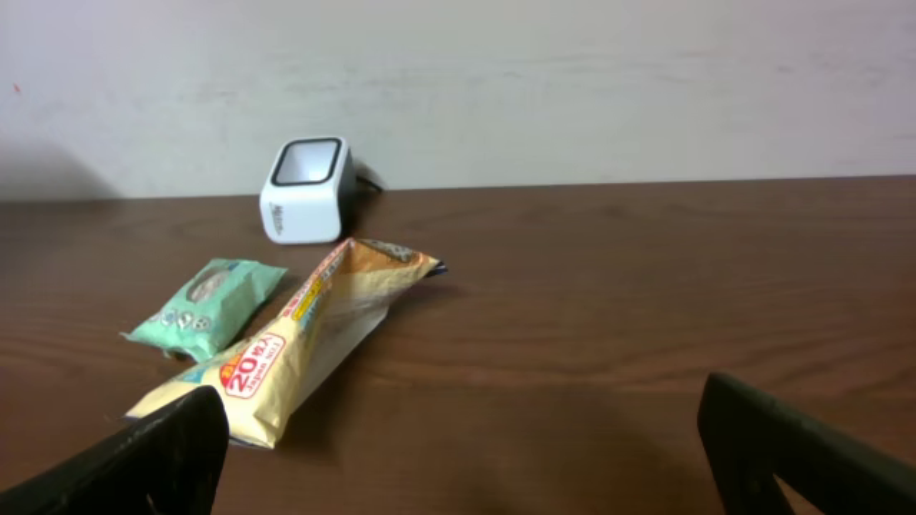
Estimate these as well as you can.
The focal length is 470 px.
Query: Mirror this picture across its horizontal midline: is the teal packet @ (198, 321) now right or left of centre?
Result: left
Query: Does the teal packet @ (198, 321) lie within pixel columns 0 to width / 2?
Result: yes
